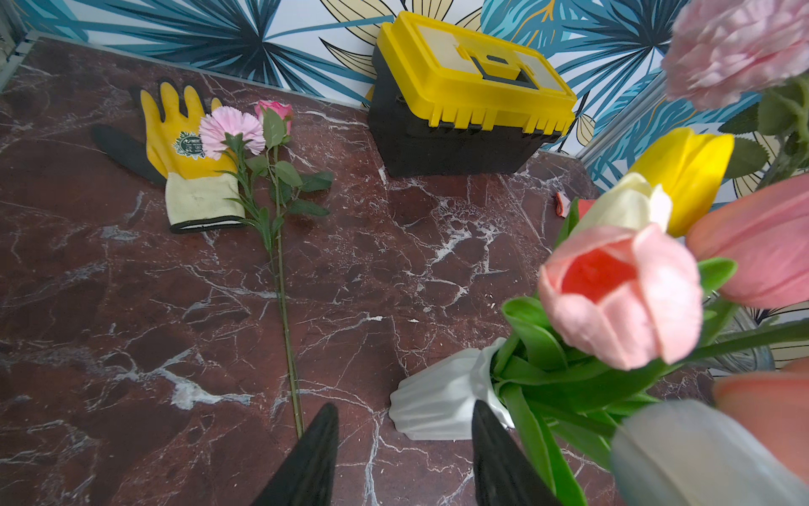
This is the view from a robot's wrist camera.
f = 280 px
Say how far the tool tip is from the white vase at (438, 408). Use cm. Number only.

16.2

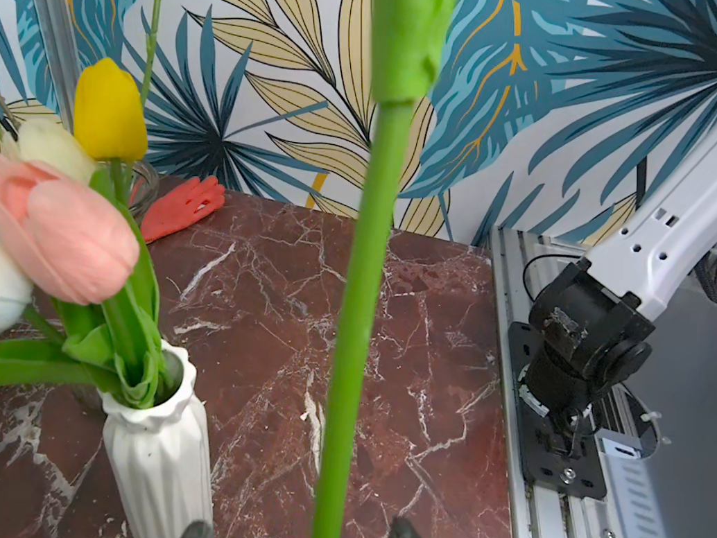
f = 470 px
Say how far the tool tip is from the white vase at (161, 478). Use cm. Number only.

20.5

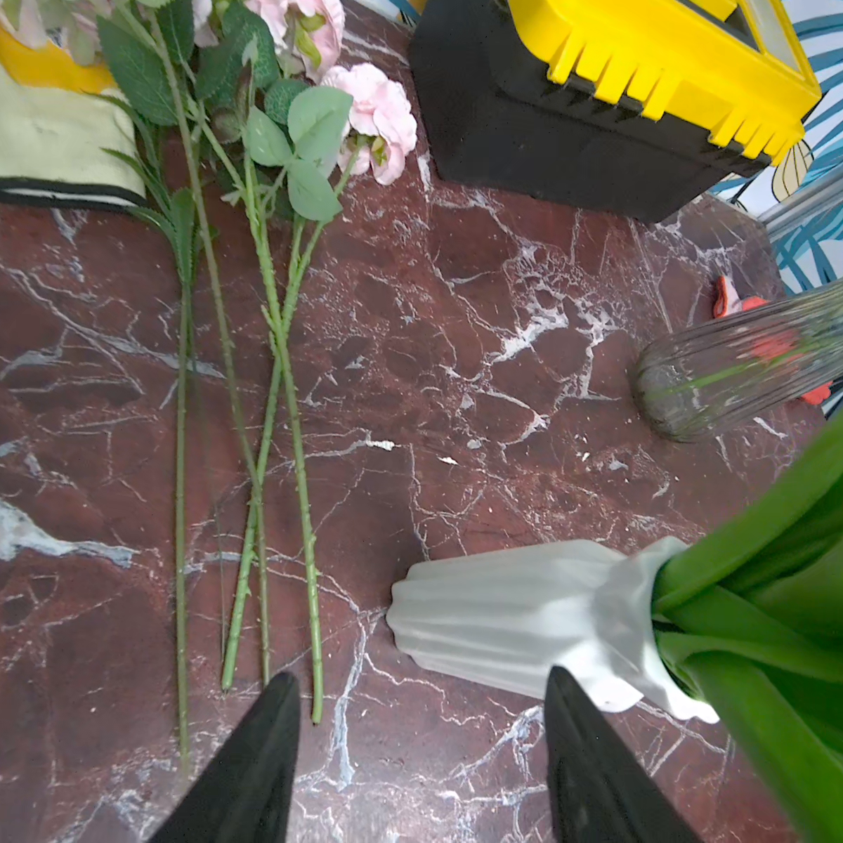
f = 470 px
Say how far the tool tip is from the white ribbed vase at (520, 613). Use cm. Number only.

10.2

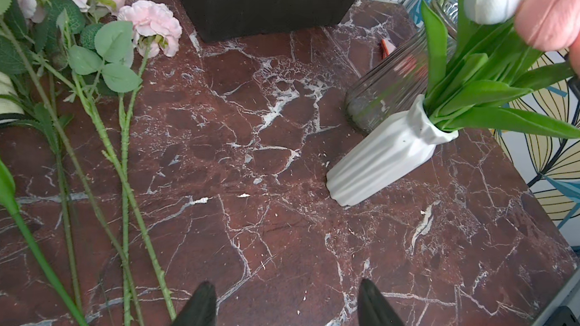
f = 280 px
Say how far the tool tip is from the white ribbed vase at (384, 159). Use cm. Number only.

24.9

